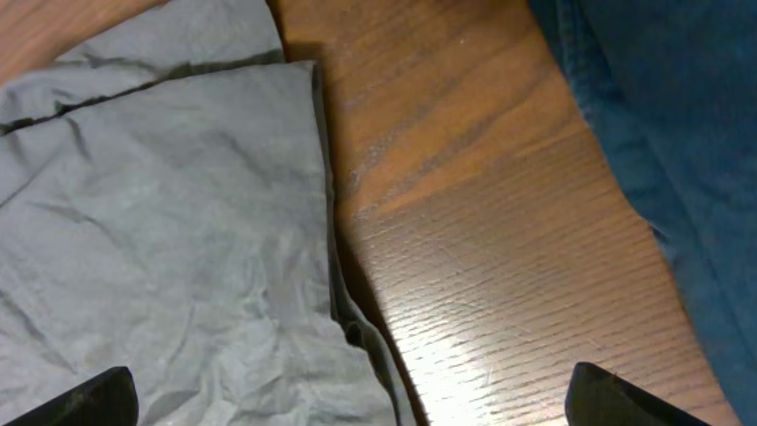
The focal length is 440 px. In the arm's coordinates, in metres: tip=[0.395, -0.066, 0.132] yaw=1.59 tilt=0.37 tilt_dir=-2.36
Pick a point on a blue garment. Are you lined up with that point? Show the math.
Blue garment: pixel (671, 65)
Where the gripper would land: (419, 264)
Gap right in the picture ≈ 0.099 m
Gap up in the picture ≈ 0.091 m
Picture right, in the arm's axes = (cos(yaw), sin(yaw)) = (cos(1.59), sin(1.59)) = (-0.019, 1.000)
Picture up, in the arm's axes = (-sin(yaw), cos(yaw)) = (-1.000, -0.019)
Move = gap right × picture right + gap up × picture up = 0.099 × (-0.019, 1.000) + 0.091 × (-1.000, -0.019) = (-0.093, 0.097) m
New position = tip + move = (0.395, -0.066) + (-0.093, 0.097) = (0.302, 0.031) m
Length of the move = √((-0.093)² + 0.097²) = 0.134 m
Lined up (within 0.02 m)? 0.134 ≥ 0.02, so no
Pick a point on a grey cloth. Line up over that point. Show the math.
Grey cloth: pixel (131, 251)
Where the gripper would land: (419, 264)
Gap right in the picture ≈ -0.180 m
Gap up in the picture ≈ -0.004 m
Picture right, in the arm's axes = (cos(yaw), sin(yaw)) = (cos(1.59), sin(1.59)) = (-0.019, 1.000)
Picture up, in the arm's axes = (-sin(yaw), cos(yaw)) = (-1.000, -0.019)
Move = gap right × picture right + gap up × picture up = -0.180 × (-0.019, 1.000) + (-0.004) × (-1.000, -0.019) = (0.007, -0.180) m
New position = tip + move = (0.395, -0.066) + (0.007, -0.180) = (0.402, -0.246) m
Length of the move = √(0.007² + (-0.180)²) = 0.180 m
Lined up to begin with (within 0.02 m)? 0.180 ≥ 0.02, so no
